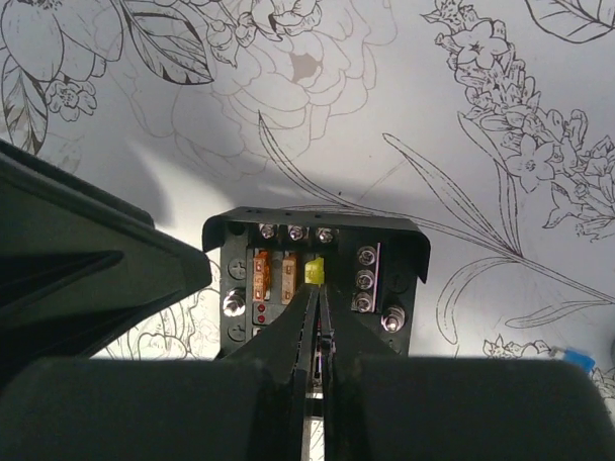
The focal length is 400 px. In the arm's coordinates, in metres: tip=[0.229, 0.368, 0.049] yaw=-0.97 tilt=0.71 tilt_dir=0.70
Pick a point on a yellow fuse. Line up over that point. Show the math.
Yellow fuse: pixel (315, 275)
Going straight down, the gripper lands at: (319, 268)
Offset right in the image: about 0.001 m
Offset up in the image: about 0.004 m
Image right, in the arm's axes = (cos(yaw), sin(yaw)) = (cos(-0.97), sin(-0.97)) = (0.565, -0.825)
Image up, in the arm's axes = (-sin(yaw), cos(yaw)) = (0.825, 0.565)
Move = offset right * image right + offset up * image up = 0.001 * (0.565, -0.825) + 0.004 * (0.825, 0.565) = (0.004, 0.001) m
Goal = tip + move = (0.229, 0.368) + (0.004, 0.001) = (0.233, 0.369) m
Length of the move = sqrt(0.004^2 + 0.001^2) = 0.004 m
Already lined up (within 0.02 m)? 0.004 < 0.02, so yes
